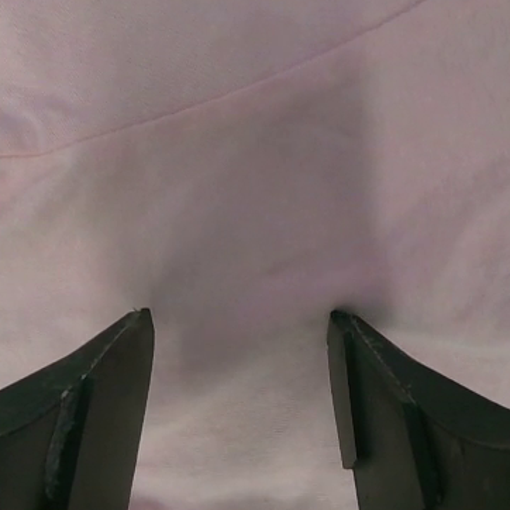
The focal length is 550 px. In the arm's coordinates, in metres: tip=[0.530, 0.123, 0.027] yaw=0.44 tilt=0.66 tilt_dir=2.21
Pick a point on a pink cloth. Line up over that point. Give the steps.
Pink cloth: pixel (241, 130)
Spot straight below the gripper: (243, 321)
Error right in the picture ≈ 0.000 m
Error up in the picture ≈ 0.052 m
Picture right, in the arm's axes = (cos(yaw), sin(yaw)) = (cos(0.44), sin(0.44)) = (0.905, 0.426)
Picture up, in the arm's axes = (-sin(yaw), cos(yaw)) = (-0.426, 0.905)
Move = error right × picture right + error up × picture up = 0.000 × (0.905, 0.426) + 0.052 × (-0.426, 0.905) = (-0.022, 0.047) m
New position = tip + move = (0.530, 0.123) + (-0.022, 0.047) = (0.508, 0.170) m
Length of the move = √((-0.022)² + 0.047²) = 0.052 m
Lined up to begin with (within 0.02 m)? 0.052 ≥ 0.02, so no
